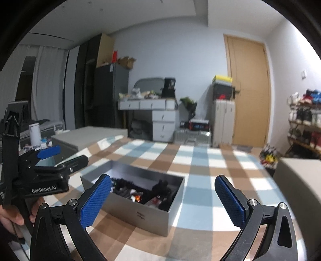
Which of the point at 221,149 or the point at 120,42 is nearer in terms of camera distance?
the point at 221,149

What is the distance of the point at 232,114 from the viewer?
142.7cm

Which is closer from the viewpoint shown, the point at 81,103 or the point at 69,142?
the point at 69,142

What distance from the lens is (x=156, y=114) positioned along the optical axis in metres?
1.762

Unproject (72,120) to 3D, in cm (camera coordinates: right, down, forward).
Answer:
(-219.2, -45.7, 235.1)

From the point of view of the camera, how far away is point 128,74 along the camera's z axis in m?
2.164

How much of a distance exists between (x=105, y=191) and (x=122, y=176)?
0.636 ft

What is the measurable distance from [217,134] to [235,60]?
1.446 m

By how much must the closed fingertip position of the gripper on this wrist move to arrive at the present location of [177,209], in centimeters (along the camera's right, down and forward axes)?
(2.5, 9.1, 7.0)

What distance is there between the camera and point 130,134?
6.719 feet

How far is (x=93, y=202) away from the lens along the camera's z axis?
0.069 metres

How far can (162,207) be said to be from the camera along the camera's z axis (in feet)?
0.662

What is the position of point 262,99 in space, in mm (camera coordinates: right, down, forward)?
(1785, -719, 1610)

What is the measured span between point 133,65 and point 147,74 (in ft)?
1.290

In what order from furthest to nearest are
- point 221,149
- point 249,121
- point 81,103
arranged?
point 81,103, point 249,121, point 221,149

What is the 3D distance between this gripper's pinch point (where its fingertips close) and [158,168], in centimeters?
25.5

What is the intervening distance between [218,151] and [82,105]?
276.9 cm

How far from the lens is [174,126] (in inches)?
68.61

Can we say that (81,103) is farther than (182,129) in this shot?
Yes

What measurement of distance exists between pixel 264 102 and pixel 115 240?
2.542 m

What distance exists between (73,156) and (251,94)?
95.73 inches

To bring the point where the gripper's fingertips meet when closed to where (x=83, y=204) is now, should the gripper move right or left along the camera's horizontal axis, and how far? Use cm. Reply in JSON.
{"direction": "left", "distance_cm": 5.3}

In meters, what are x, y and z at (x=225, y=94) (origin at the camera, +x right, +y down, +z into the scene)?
(0.867, -0.622, 1.496)

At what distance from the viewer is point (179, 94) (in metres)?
2.036

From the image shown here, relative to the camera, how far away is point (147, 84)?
207.1 cm

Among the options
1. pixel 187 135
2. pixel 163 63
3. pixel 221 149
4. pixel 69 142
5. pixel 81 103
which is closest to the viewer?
pixel 69 142

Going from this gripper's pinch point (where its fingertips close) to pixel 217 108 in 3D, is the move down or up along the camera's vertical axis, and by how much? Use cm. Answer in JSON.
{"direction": "up", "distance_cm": 43.6}
